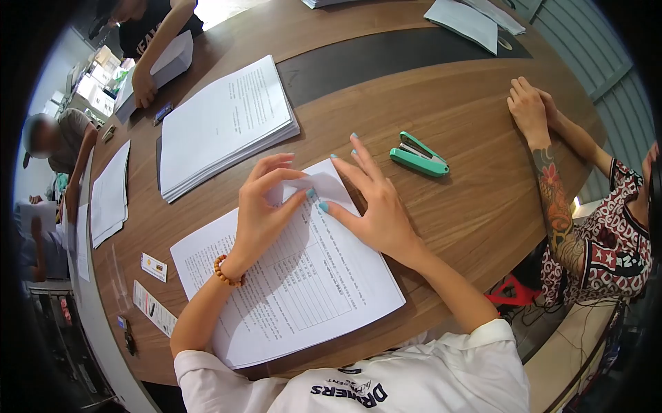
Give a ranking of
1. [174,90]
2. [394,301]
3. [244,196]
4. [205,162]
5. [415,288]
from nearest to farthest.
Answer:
[244,196] < [394,301] < [415,288] < [205,162] < [174,90]

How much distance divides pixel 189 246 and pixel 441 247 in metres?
0.381

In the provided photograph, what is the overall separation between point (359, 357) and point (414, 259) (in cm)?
18.4

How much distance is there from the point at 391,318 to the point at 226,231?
268 mm

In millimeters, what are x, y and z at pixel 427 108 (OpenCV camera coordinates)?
(156, -181, 327)

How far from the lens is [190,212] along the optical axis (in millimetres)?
324

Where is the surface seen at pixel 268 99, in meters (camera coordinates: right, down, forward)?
(-0.128, -0.195, 0.329)

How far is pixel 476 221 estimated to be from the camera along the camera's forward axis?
29.2 centimetres

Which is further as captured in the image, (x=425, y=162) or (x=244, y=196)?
(x=425, y=162)

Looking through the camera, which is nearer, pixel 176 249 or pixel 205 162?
pixel 176 249

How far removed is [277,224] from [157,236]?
313 millimetres

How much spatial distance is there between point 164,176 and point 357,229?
0.396 m

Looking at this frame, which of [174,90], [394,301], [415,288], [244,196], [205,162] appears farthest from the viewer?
[174,90]

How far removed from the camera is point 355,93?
0.336 meters

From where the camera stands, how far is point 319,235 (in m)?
0.260

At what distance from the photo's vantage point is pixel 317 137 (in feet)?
1.083

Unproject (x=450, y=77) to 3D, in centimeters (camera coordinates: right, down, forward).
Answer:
(22.3, -26.7, 32.9)

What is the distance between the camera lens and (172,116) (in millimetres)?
346

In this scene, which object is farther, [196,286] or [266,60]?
[266,60]

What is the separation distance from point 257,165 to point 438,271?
257 mm

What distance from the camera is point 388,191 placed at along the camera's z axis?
23.7 centimetres

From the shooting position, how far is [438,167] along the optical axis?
0.954 feet

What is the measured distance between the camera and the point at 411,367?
195 mm
